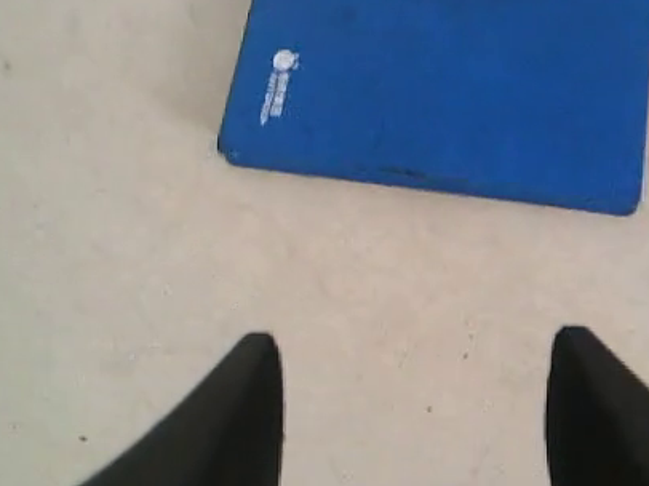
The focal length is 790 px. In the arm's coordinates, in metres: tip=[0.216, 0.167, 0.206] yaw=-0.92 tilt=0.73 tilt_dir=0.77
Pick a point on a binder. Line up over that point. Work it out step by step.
Binder: at (449, 40)
Spot straight below the gripper: (462, 447)
Gap right in the image: about -0.003 m
Gap up in the image: about 0.174 m
Image right, in the arm's axes = (cos(yaw), sin(yaw)) = (cos(-0.92), sin(-0.92)) = (0.606, -0.796)
Image up, in the arm's axes = (-sin(yaw), cos(yaw)) = (0.796, 0.606)
Move = gap right * image right + gap up * image up = -0.003 * (0.606, -0.796) + 0.174 * (0.796, 0.606) = (0.137, 0.108) m
New position = tip + move = (0.216, 0.167) + (0.137, 0.108) = (0.353, 0.275) m
Length of the move = sqrt(0.137^2 + 0.108^2) = 0.174 m
Lined up already (within 0.02 m)? 0.174 >= 0.02, so no
